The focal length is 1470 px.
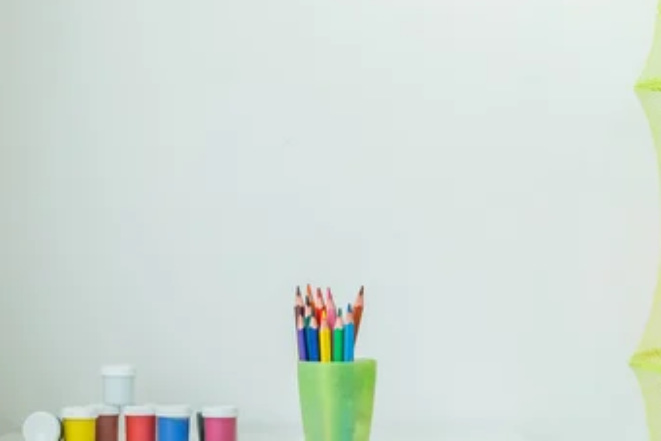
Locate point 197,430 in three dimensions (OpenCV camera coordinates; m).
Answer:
(-0.14, 0.23, 1.59)

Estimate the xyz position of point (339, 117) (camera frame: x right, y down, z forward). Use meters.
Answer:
(0.01, -0.12, 1.72)

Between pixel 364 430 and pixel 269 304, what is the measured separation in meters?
0.34

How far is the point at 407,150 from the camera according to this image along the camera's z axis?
5.66 feet

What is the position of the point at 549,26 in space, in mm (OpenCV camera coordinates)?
(255, -227, 1741)

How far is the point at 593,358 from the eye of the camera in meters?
1.73

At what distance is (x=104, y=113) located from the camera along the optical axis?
5.61 feet

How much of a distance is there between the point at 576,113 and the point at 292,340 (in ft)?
1.39

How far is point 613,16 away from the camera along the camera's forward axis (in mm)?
1746

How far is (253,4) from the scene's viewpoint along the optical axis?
1724mm

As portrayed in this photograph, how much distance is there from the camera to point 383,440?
1572 millimetres

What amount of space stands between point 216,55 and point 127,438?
47 cm

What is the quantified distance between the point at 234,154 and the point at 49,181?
0.72ft

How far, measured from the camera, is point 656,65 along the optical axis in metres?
1.62

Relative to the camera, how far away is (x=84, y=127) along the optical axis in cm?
171

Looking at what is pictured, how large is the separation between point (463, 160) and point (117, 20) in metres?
0.44

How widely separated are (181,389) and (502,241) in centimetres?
41

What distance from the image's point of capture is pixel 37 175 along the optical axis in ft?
5.59
